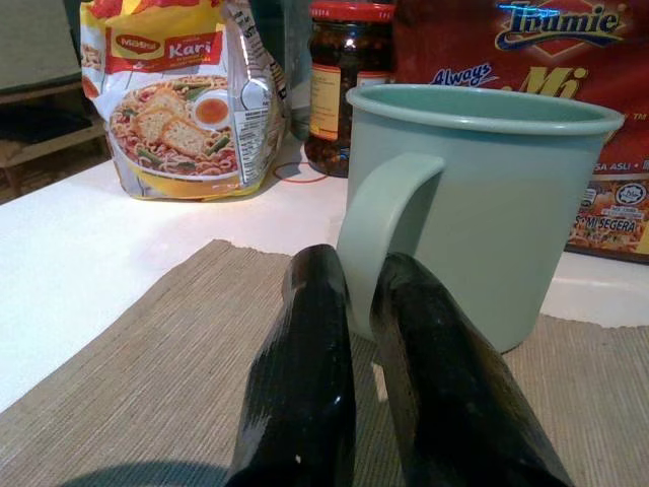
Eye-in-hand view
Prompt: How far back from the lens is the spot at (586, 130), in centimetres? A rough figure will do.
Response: Close to 11 centimetres.

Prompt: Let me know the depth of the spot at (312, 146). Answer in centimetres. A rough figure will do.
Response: Roughly 29 centimetres.

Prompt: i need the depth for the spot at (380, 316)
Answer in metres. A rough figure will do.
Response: Somewhere near 0.09 metres.

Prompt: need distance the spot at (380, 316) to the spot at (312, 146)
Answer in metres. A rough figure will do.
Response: Roughly 0.22 metres in a straight line.

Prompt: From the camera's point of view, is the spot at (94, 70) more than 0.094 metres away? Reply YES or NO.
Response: YES.

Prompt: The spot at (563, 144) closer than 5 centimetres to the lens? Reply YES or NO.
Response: NO.

